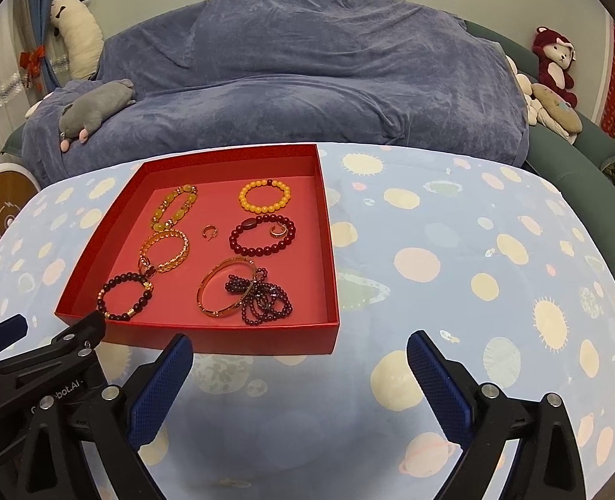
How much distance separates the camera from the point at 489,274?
23.6 centimetres
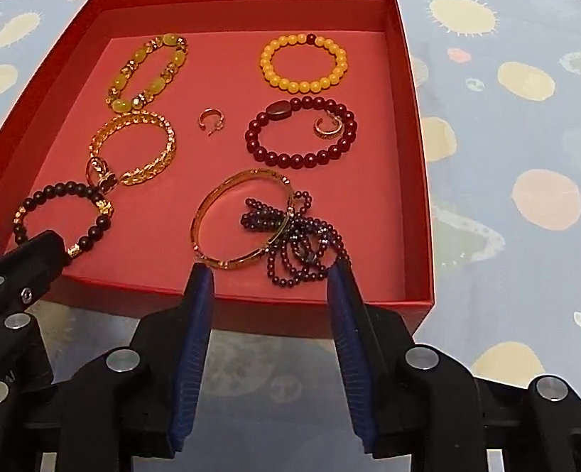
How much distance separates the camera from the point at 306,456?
17.9 centimetres
